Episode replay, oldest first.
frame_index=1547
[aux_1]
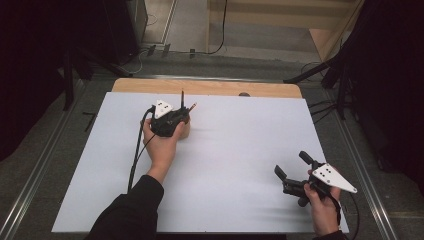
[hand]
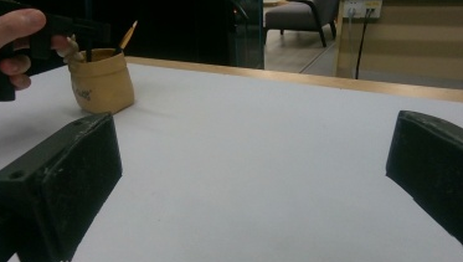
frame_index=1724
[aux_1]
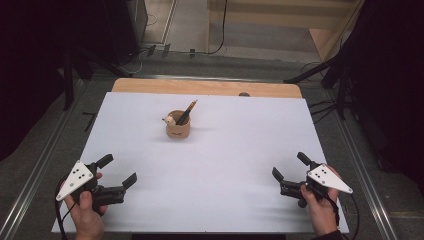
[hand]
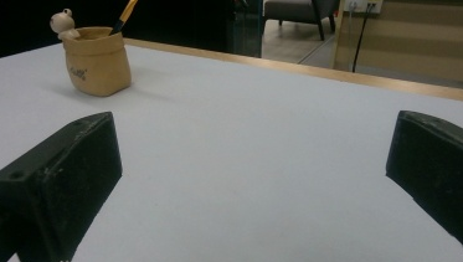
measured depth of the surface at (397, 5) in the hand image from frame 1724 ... 125.3 cm.
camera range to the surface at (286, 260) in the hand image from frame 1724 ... 16.5 cm.
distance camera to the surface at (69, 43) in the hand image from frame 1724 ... 33.5 cm.
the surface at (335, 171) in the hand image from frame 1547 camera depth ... 24.2 cm.
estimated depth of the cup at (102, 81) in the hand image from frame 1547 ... 35.4 cm.
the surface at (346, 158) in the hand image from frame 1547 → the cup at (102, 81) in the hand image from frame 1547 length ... 31.0 cm.
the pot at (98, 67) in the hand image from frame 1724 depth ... 34.6 cm.
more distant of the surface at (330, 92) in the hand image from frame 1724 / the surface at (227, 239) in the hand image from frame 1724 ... The surface at (330, 92) in the hand image from frame 1724.
